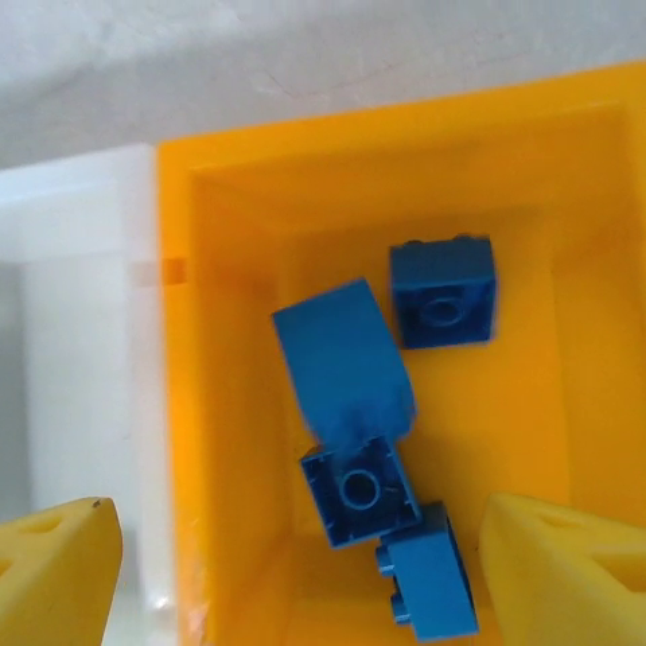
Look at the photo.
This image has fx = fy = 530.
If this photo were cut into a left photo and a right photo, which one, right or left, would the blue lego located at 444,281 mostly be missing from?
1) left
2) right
1
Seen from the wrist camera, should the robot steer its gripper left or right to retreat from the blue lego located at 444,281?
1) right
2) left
2
